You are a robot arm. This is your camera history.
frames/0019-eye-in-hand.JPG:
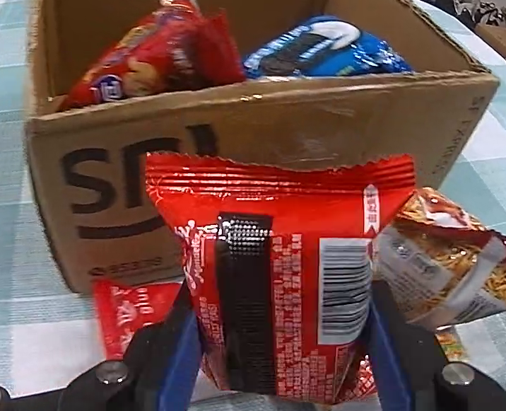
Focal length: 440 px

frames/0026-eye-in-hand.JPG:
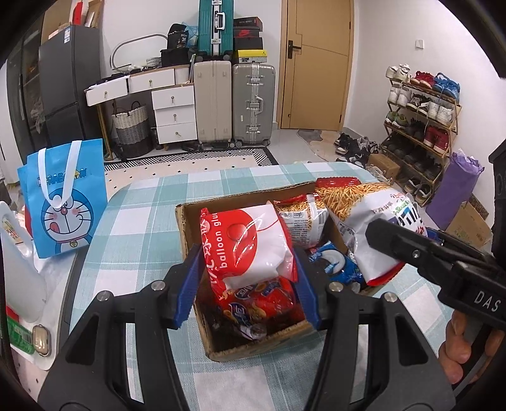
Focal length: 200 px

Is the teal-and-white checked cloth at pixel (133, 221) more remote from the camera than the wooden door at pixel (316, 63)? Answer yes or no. no
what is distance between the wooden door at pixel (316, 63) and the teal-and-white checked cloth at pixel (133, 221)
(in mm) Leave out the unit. 2551
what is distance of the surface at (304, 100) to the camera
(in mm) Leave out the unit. 2171
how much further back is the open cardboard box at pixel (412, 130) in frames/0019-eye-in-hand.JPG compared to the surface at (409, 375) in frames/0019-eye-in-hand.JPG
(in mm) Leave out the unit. 101
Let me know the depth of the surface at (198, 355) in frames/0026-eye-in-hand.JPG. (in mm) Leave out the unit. 162
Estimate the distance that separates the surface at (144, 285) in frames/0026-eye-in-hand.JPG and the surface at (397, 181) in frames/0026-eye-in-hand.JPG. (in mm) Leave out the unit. 1873
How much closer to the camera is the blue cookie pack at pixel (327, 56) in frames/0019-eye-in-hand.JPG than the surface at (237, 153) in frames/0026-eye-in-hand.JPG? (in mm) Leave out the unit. 1494
